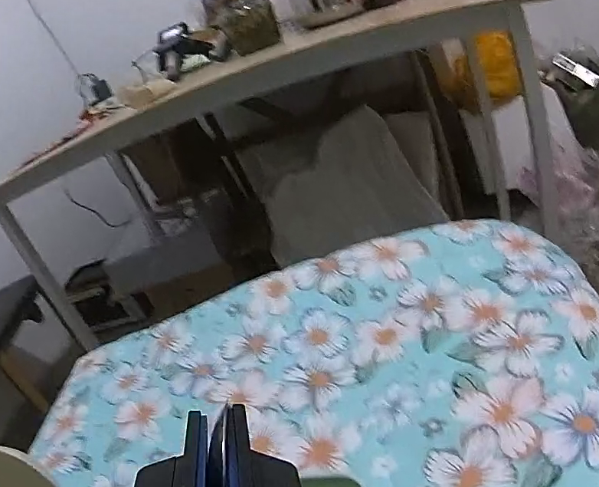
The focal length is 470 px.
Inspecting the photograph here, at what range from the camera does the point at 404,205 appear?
4.275 feet

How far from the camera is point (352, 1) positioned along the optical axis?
3.268 feet

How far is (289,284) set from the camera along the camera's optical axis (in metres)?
0.496

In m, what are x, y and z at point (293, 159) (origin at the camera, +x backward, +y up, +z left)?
(-1.313, 0.236, 0.012)

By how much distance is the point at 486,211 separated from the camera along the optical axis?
1.408 meters

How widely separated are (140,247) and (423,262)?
2.657ft

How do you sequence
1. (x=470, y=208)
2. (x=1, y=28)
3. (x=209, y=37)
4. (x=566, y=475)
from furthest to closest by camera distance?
(x=1, y=28)
(x=470, y=208)
(x=209, y=37)
(x=566, y=475)

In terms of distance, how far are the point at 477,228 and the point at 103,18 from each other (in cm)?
204.5

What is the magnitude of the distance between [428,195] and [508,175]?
332mm

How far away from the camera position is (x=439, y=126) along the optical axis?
1.352m

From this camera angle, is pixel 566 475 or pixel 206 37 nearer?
pixel 566 475

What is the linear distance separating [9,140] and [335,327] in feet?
5.690

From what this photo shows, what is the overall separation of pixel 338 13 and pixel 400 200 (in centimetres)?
54.0

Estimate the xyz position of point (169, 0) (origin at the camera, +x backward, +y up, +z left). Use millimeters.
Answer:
(-1823, 1086, 512)

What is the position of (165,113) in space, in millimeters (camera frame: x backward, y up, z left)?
(-741, 221, 213)

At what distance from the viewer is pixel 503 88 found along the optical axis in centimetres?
142.1

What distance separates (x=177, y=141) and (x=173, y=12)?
27.57 inches

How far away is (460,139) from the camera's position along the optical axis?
1.506 m

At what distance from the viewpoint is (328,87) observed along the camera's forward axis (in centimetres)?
162.2

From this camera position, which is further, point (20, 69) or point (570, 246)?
point (20, 69)

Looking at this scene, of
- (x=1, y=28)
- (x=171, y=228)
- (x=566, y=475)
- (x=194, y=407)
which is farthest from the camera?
(x=1, y=28)

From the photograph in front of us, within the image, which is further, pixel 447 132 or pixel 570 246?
pixel 447 132

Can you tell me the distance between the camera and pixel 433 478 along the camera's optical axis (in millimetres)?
268
